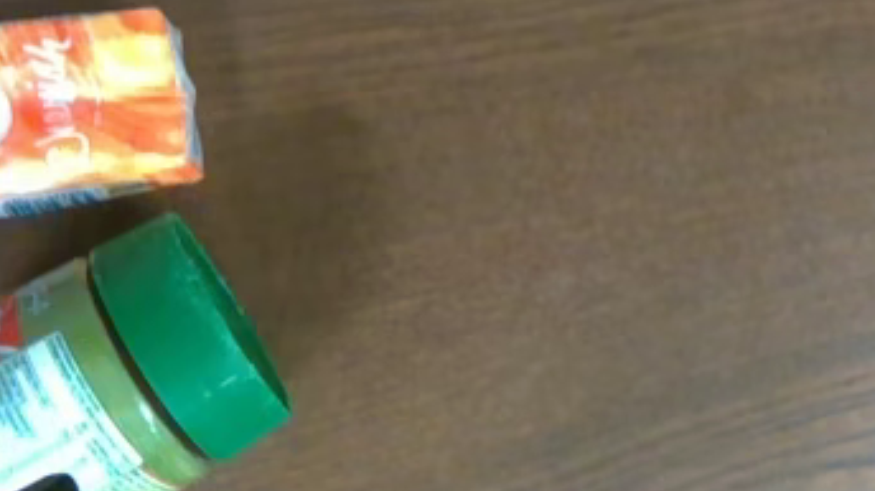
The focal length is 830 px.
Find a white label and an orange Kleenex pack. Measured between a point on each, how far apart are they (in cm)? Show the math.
White label: pixel (19, 428), depth ≈ 18.5 cm
Orange Kleenex pack: pixel (52, 100), depth ≈ 23.9 cm
Offset in the image plane ≈ 8.5 cm
Depth offset = 23.9 - 18.5 = 5.4 cm
Total distance = √(offset in the image plane² + depth offset²) = √(8.5² + 5.4²) = 10.1 cm
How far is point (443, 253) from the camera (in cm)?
27.6
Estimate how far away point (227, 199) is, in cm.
26.7
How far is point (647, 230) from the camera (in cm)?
28.9
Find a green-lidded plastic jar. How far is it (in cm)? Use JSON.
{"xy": [103, 380], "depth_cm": 19.0}
